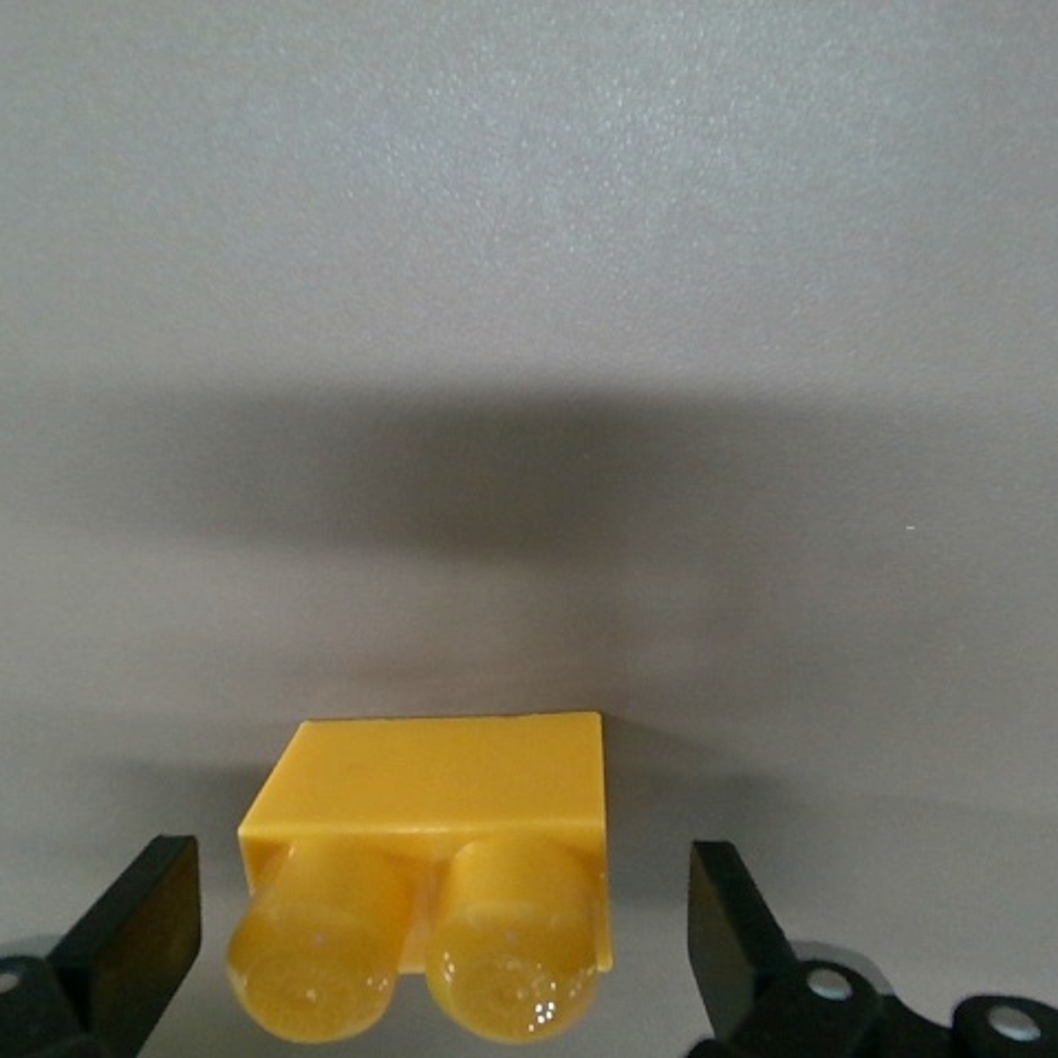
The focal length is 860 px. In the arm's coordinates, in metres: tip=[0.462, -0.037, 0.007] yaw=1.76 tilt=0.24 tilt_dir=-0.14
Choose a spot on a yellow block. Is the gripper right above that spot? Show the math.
Yellow block: at (413, 847)
Where the gripper would land: (447, 861)
Error right in the picture ≈ -0.002 m
Error up in the picture ≈ 0.019 m
Picture right, in the arm's axes = (cos(yaw), sin(yaw)) = (cos(1.76), sin(1.76)) = (-0.188, 0.982)
Picture up, in the arm's axes = (-sin(yaw), cos(yaw)) = (-0.982, -0.188)
Move = error right * picture right + error up * picture up = -0.002 * (-0.188, 0.982) + 0.019 * (-0.982, -0.188) = (-0.018, -0.006) m
New position = tip + move = (0.462, -0.037) + (-0.018, -0.006) = (0.444, -0.043) m
Distance to move = sqrt((-0.018)^2 + (-0.006)^2) = 0.019 m
Lined up (within 0.02 m)? 0.019 < 0.02, so yes
